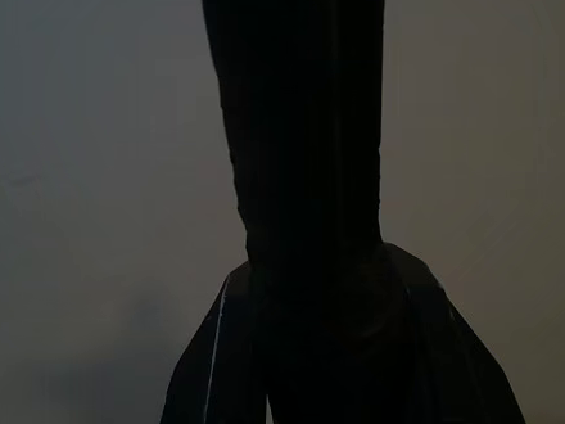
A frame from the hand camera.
<question>Find the depth of the point at (278, 233). Tell me briefly.</question>
<answer>About 6.4 cm from the camera.</answer>
<question>Find the depth of the point at (78, 307). Tell me briefly.</question>
<answer>About 34.1 cm from the camera.</answer>
<question>Find the depth of the point at (87, 210). Tell me briefly.</question>
<answer>About 29.9 cm from the camera.</answer>
<question>Find the depth of the point at (423, 333). Tell me briefly.</question>
<answer>About 7.5 cm from the camera.</answer>
<question>Find the depth of the point at (465, 364). Tell me briefly.</question>
<answer>About 7.1 cm from the camera.</answer>
